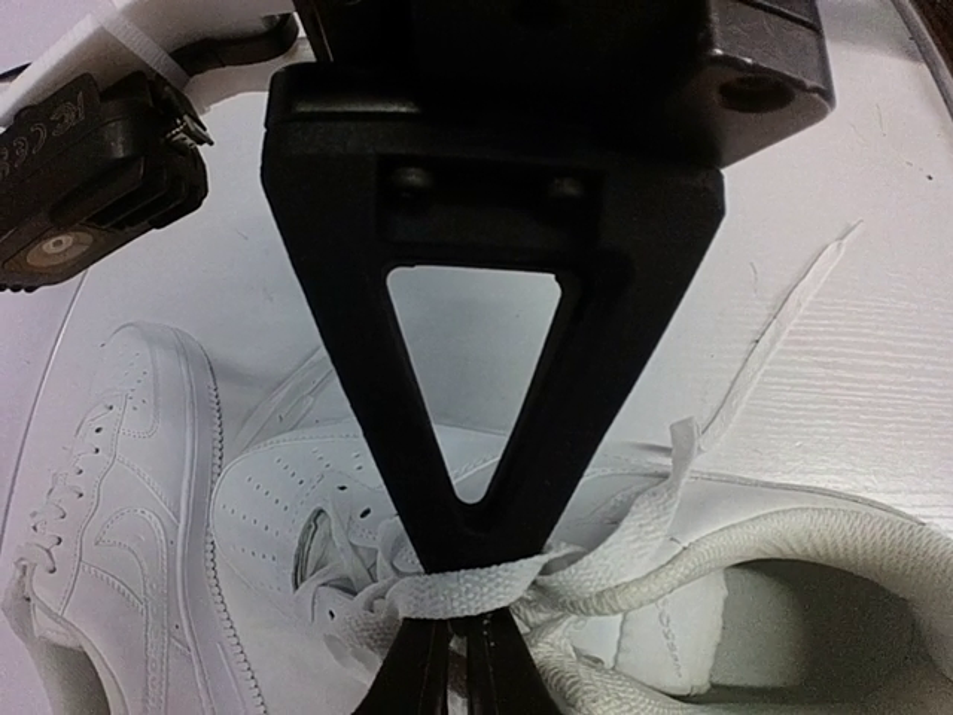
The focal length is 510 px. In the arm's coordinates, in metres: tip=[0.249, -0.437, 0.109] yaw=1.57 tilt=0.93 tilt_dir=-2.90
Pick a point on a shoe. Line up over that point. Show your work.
Shoe: pixel (113, 604)
Spot straight below the gripper: (465, 605)
Gap right in the image ≈ -0.161 m
Gap up in the image ≈ -0.021 m
Image right, in the arm's axes = (cos(yaw), sin(yaw)) = (cos(1.57), sin(1.57)) = (0.001, 1.000)
Image up, in the arm's axes = (-sin(yaw), cos(yaw)) = (-1.000, 0.001)
Move = gap right × image right + gap up × image up = -0.161 × (0.001, 1.000) + (-0.021) × (-1.000, 0.001) = (0.021, -0.161) m
Target = tip + move = (0.249, -0.437) + (0.021, -0.161) = (0.270, -0.598) m
Length of the move = √(0.021² + (-0.161)²) = 0.162 m
Lined up to begin with (within 0.02 m)? 0.162 ≥ 0.02, so no
